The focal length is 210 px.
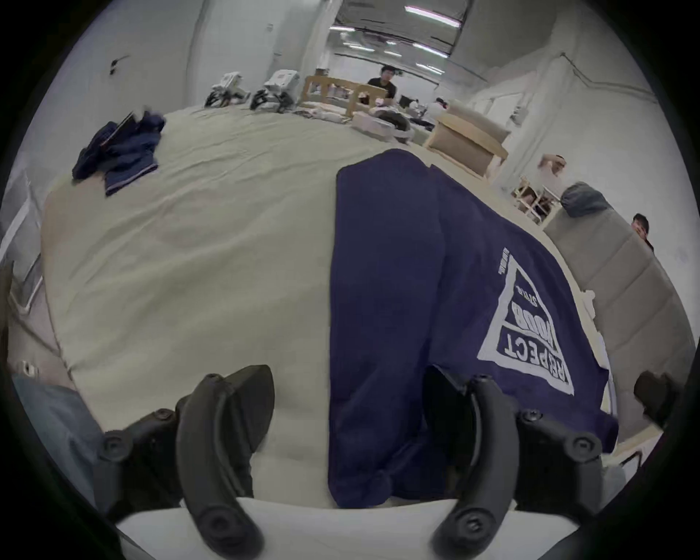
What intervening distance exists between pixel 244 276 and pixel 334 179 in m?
0.192

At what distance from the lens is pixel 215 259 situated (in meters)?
0.137

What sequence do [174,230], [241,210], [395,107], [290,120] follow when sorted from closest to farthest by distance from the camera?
[174,230] → [241,210] → [290,120] → [395,107]

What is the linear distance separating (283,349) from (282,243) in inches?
3.49

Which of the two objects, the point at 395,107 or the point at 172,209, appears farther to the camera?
the point at 395,107

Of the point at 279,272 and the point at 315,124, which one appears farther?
the point at 315,124

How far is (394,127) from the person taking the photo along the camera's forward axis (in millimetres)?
538

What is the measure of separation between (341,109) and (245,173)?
1460 millimetres

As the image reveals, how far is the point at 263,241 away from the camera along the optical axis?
16.2 cm

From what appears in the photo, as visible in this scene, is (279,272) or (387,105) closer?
(279,272)

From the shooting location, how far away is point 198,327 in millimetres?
105

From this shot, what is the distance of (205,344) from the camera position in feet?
0.333

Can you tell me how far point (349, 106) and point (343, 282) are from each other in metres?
1.394

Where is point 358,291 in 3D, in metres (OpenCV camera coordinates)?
(0.006, 0.008, 0.154)

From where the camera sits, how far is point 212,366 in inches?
3.77

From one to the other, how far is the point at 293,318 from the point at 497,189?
13.167 ft

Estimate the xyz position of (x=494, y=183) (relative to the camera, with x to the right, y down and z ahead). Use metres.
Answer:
(2.454, -1.653, 2.731)

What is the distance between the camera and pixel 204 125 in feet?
1.111

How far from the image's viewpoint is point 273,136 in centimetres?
33.3

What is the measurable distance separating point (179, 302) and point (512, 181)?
13.513ft

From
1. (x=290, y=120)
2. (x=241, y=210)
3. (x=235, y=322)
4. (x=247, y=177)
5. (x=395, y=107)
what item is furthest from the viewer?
(x=395, y=107)

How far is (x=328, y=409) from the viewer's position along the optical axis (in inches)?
4.04

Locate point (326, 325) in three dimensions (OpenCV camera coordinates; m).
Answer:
(-0.015, 0.030, 0.135)
